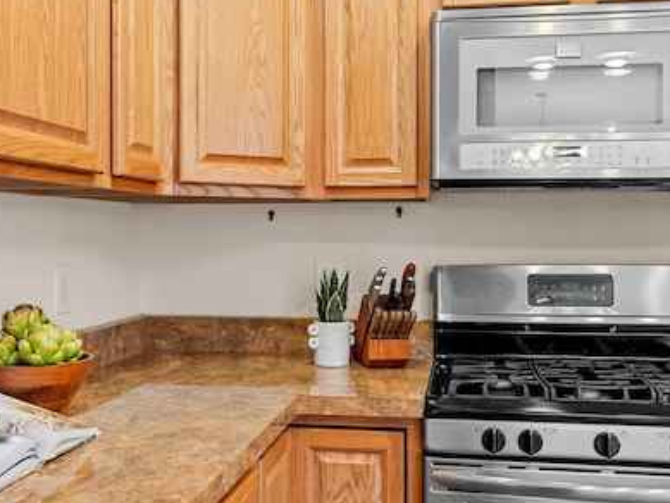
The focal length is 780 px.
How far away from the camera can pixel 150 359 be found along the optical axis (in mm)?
2349

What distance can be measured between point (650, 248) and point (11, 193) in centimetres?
177

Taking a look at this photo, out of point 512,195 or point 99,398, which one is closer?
point 99,398

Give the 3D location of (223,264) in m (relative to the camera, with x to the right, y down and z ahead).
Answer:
(-0.36, 0.04, 2.52)

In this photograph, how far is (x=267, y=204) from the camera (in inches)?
98.3

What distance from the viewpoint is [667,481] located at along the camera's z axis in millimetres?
1724

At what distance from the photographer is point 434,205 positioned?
2430mm

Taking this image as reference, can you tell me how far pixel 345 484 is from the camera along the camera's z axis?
182 centimetres

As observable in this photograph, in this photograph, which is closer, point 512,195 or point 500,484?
point 500,484

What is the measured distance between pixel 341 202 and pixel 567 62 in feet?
2.64

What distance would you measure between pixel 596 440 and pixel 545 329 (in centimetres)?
60

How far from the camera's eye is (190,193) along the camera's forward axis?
1.98 metres

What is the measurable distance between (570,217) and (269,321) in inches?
38.4

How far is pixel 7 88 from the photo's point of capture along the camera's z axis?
1.20 m

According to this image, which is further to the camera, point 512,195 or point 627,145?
point 512,195

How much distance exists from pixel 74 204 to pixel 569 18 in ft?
4.56

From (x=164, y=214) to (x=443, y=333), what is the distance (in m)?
0.98

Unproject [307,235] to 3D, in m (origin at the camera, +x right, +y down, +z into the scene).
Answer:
(-0.09, -0.05, 2.48)

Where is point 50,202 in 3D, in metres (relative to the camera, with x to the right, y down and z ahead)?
(-0.73, -0.13, 2.00)

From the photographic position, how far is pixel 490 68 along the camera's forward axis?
2.00 metres

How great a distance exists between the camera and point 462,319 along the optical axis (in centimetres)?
234

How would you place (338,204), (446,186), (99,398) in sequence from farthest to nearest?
1. (338,204)
2. (446,186)
3. (99,398)

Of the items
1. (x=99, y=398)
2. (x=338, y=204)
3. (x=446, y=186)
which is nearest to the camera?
(x=99, y=398)
